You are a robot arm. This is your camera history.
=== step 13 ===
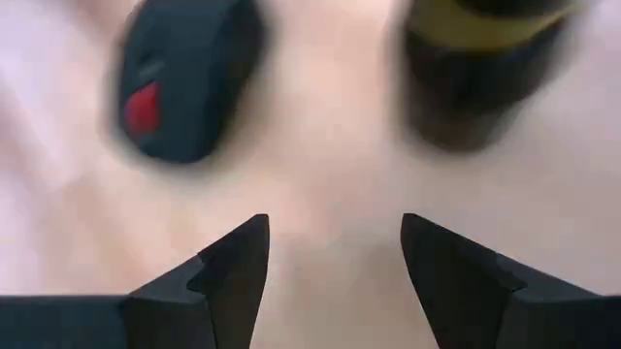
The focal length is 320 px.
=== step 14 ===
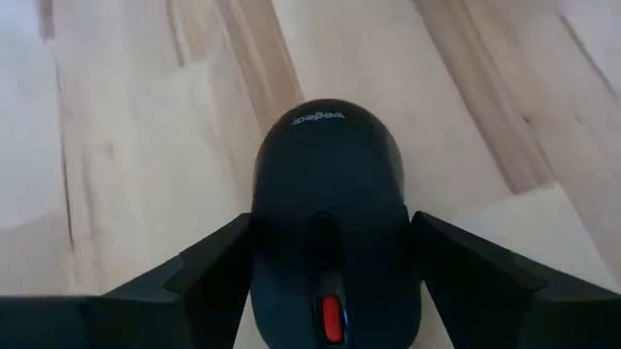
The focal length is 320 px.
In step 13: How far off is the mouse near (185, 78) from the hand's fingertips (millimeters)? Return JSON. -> {"value_mm": 87}
